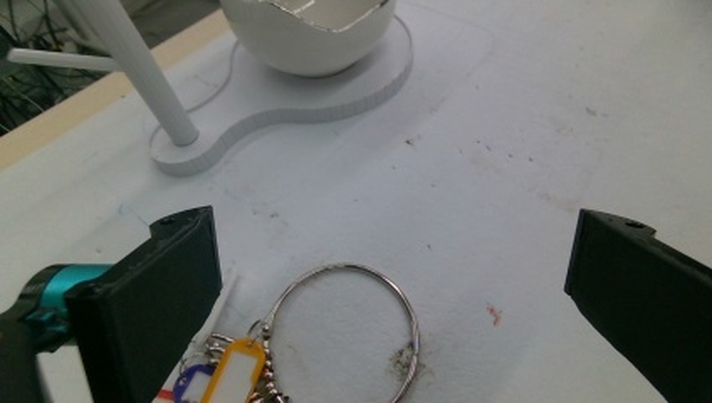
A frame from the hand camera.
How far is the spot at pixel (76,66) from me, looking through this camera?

About 206 millimetres from the camera.

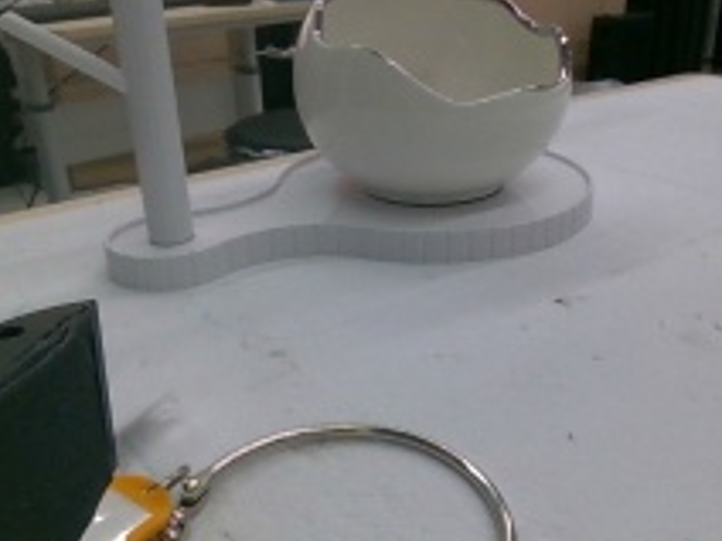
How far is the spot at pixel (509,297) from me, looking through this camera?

About 301 millimetres from the camera.

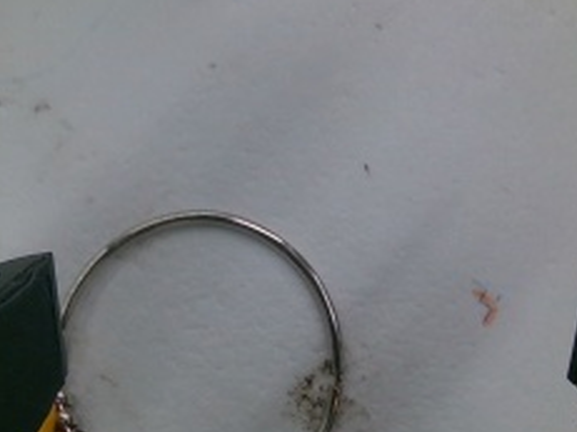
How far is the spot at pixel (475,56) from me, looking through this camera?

About 178 millimetres from the camera.

